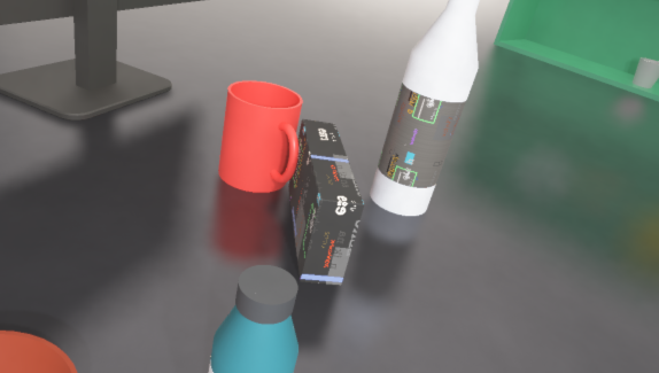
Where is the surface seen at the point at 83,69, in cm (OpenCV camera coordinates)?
(-35.2, -16.7, 72.0)

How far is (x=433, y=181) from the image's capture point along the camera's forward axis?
0.621 metres

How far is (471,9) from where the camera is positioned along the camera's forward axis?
538mm

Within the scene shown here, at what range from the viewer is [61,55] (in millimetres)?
857

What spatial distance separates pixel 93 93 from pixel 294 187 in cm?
35.9

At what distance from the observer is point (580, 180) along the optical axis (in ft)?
2.824

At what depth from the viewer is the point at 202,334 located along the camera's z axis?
1.296 ft

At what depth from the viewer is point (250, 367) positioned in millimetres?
251

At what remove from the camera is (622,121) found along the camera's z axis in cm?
127.4

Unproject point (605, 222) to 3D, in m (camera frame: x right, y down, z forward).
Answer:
(0.394, 0.052, 0.739)

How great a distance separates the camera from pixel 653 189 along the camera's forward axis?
2.942 ft

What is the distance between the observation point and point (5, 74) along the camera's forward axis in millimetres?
719

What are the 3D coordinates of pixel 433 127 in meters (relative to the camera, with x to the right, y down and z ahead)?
(0.116, -0.065, 0.576)
